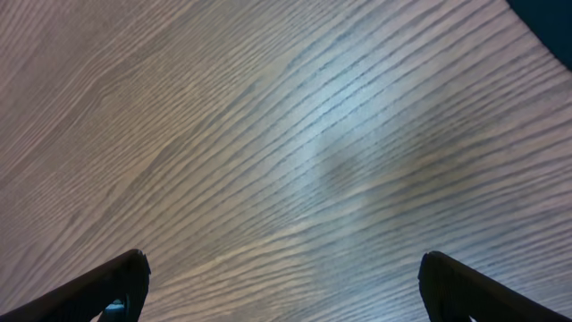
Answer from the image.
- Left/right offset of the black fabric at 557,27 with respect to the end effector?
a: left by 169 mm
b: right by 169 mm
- b
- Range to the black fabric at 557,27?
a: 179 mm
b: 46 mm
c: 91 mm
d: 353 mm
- a
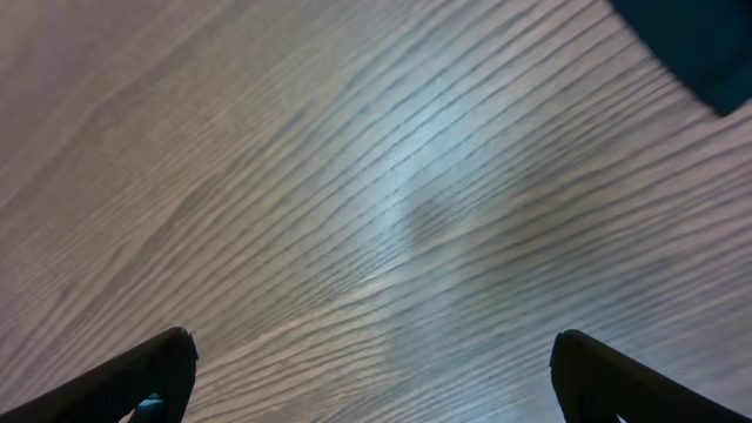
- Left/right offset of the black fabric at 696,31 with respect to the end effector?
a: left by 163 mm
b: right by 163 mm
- b
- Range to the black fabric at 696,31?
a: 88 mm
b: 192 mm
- b
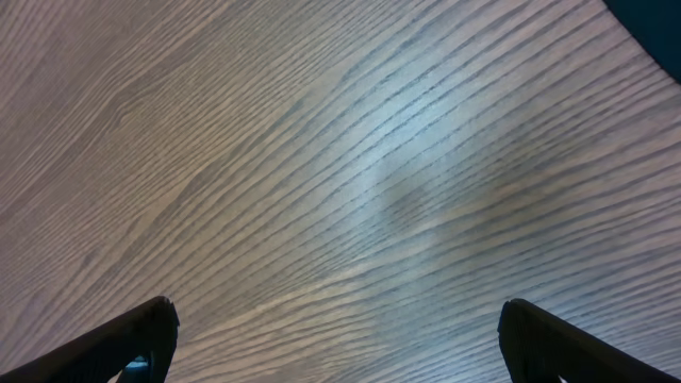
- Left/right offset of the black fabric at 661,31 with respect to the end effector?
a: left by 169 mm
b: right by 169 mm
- b
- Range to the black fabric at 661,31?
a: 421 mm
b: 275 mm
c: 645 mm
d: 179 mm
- d
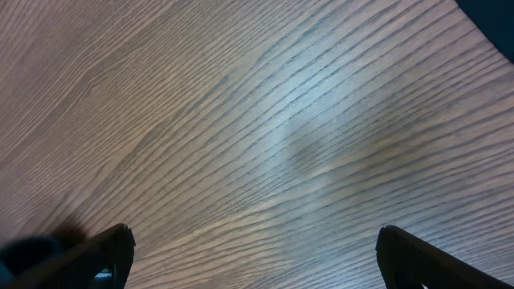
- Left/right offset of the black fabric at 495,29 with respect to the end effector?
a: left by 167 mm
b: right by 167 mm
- b
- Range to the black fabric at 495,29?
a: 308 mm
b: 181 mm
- b
